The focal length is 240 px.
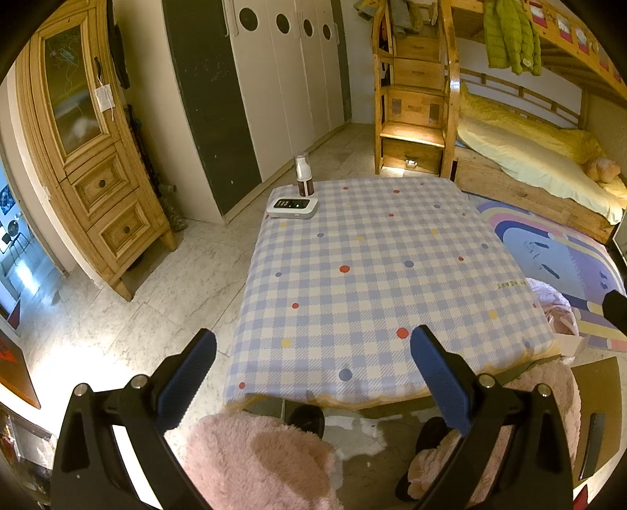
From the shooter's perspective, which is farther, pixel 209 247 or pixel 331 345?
pixel 209 247

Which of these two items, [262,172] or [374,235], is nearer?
[374,235]

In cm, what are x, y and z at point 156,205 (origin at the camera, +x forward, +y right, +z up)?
(96.1, -74.8, 28.8)

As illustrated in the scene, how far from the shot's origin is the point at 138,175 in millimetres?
819

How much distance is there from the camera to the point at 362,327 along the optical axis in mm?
282

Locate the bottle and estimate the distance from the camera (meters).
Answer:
(304, 175), 0.478 meters

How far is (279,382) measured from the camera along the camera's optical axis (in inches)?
9.67

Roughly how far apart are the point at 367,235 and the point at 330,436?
519 mm

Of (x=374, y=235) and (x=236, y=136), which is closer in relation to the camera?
(x=374, y=235)

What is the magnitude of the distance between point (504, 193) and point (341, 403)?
60.64 inches

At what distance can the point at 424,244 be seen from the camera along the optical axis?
1.213 ft

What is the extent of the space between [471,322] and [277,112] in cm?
154.4

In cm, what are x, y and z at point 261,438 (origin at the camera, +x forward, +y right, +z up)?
(16.6, -4.4, -14.9)

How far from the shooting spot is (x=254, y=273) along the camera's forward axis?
0.382 metres

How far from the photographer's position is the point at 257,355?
0.897 ft

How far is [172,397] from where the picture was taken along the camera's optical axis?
0.213ft

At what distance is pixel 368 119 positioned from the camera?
7.841 ft

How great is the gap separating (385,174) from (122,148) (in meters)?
1.497
